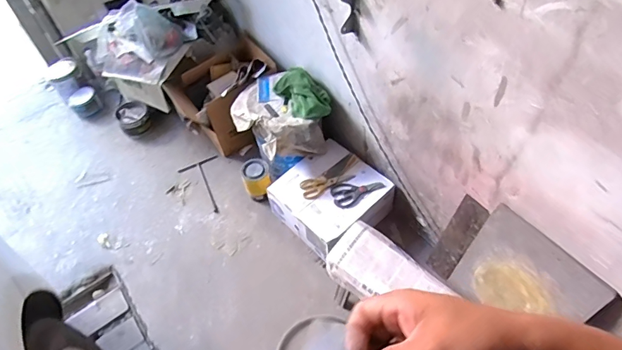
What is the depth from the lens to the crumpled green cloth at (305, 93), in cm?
144.4
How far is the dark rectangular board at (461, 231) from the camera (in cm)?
125.3
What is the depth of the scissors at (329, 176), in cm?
145.0
